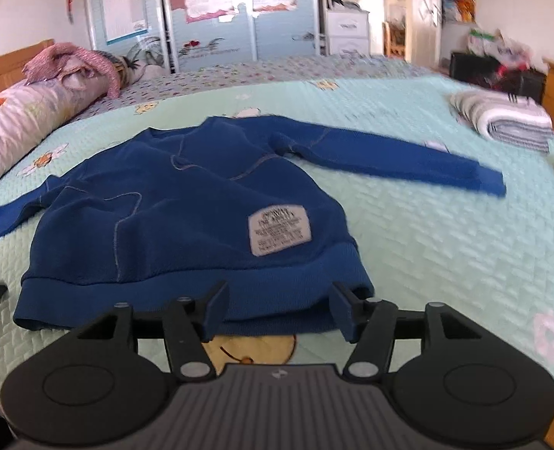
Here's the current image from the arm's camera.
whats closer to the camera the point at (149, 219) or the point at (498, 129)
The point at (149, 219).
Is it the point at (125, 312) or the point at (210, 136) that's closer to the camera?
The point at (125, 312).
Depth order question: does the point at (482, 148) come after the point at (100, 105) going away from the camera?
No.
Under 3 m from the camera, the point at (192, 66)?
Yes.
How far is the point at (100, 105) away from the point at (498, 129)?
1.475 m.
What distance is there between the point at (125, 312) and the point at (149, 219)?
0.232 m.
